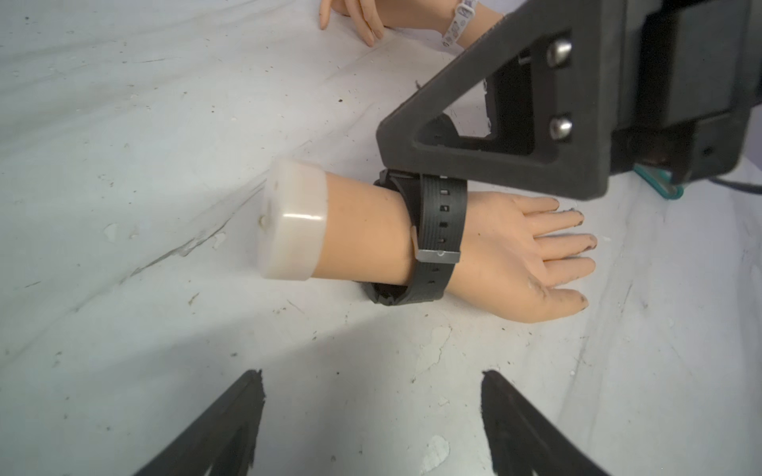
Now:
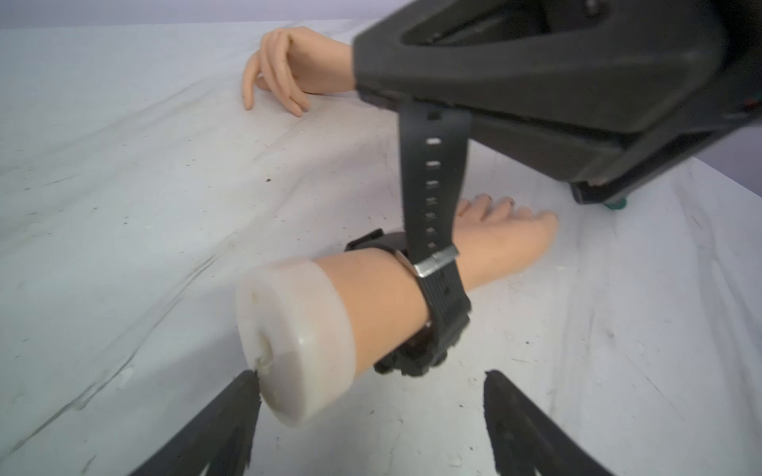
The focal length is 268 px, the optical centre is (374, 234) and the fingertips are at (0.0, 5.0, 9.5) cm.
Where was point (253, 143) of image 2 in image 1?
[326, 63]
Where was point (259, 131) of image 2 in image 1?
[332, 52]
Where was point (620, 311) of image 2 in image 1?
[657, 288]
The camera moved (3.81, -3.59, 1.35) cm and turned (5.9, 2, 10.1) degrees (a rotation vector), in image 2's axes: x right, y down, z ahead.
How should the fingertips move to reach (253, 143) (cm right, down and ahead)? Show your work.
In image 1: (326, 63)
Lens distortion: small
With the camera's turn undone = (326, 63) rotated by (-5.9, -2, -10.1) degrees = (294, 109)
Disparity in x = 294 − 253 = 41 px
Pixels from centre = 294 − 374 = -80 px
Depth = (focal length × move right − pixels from centre × move ahead) ÷ disparity = (268 × 3.81 − (-80) × 1.35) ÷ 41 = (1021.08 − (-108)) ÷ 41 = 1129.08 ÷ 41 = 27.5 cm
Right of the camera ≈ -12.5 cm
Down from the camera ≈ -8.8 cm
Offset = (right, down, depth) − fingertips = (-12.5, -8.8, 27.5) − (0.0, 5.0, 9.5) = (-12.5, -13.8, 18.0) cm
If I closed now, would that point be between the fingertips? no
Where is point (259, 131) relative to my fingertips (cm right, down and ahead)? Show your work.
In image 1: (332, 52)
Lens distortion: small
With the camera's turn undone = (332, 52) rotated by (-5.9, -2, -10.1) degrees = (298, 99)
Disparity in x = 298 − 259 = 39 px
Pixels from centre = 298 − 374 = -76 px
Depth = (focal length × move right − pixels from centre × move ahead) ÷ disparity = (268 × 3.81 − (-76) × 1.35) ÷ 39 = (1021.08 − (-102.6)) ÷ 39 = 1123.68 ÷ 39 = 28.8 cm
Right of the camera ≈ -12.3 cm
Down from the camera ≈ -10.4 cm
Offset = (right, down, depth) − fingertips = (-12.3, -10.4, 28.8) − (0.0, 5.0, 9.5) = (-12.3, -15.4, 19.3) cm
If I closed now, would that point be between the fingertips? no
